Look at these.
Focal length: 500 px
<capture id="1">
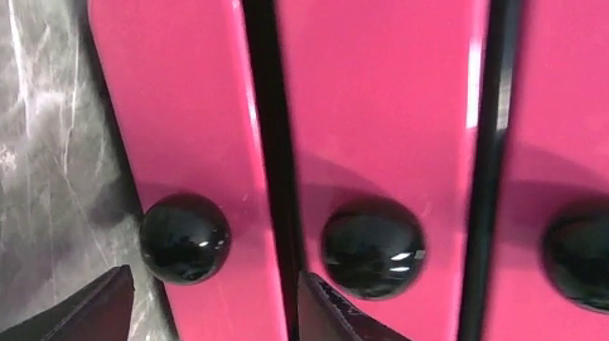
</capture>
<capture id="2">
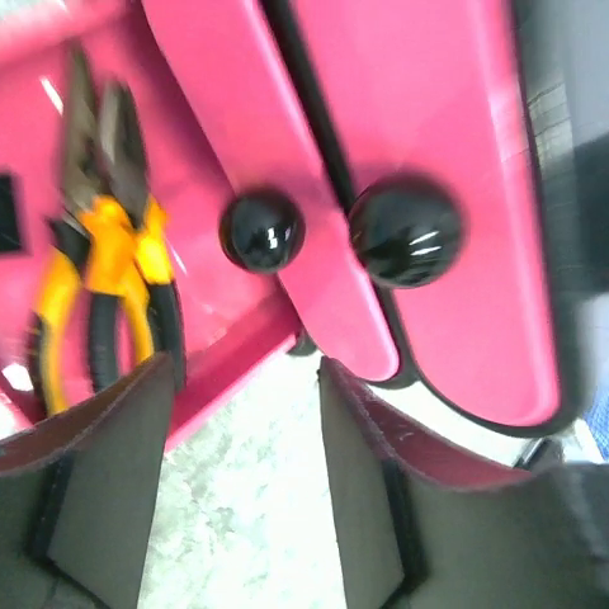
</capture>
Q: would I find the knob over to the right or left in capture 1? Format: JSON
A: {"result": "left"}
